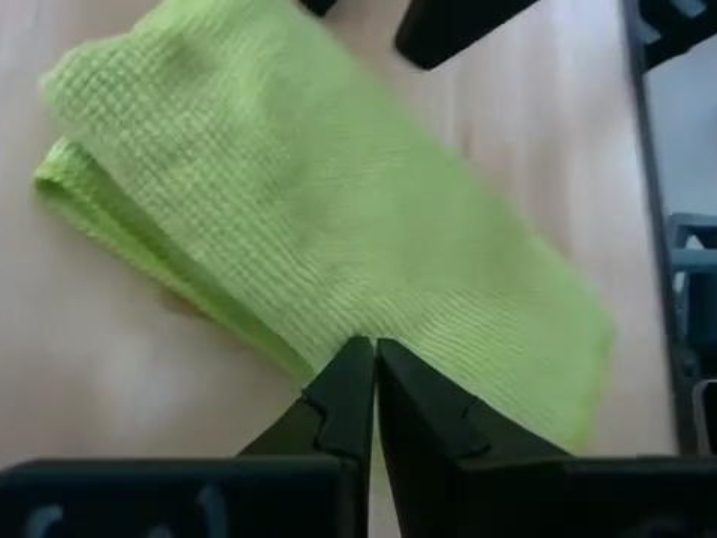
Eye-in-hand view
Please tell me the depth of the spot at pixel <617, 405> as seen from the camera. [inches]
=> Somewhere near 8.0 in.
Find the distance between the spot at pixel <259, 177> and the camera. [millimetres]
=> Its depth is about 119 mm.
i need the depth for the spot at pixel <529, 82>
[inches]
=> Somewhere near 9.0 in.
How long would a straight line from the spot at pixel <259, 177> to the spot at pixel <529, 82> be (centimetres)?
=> I'd say 16.2 cm.
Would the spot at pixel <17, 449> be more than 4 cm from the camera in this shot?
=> yes
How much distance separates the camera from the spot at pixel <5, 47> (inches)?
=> Maybe 4.0 in.
